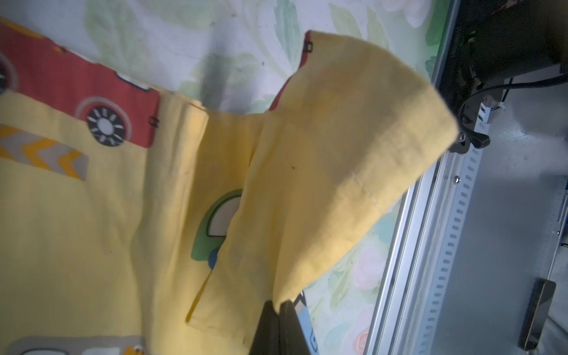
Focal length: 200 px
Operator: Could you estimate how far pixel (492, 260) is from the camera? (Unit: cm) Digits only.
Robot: 34.1
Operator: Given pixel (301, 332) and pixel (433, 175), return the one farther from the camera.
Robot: pixel (433, 175)
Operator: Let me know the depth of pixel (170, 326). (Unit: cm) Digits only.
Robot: 12.9
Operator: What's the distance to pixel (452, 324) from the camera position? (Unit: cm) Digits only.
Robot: 31.4
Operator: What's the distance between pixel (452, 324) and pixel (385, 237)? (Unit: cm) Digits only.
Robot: 23.6
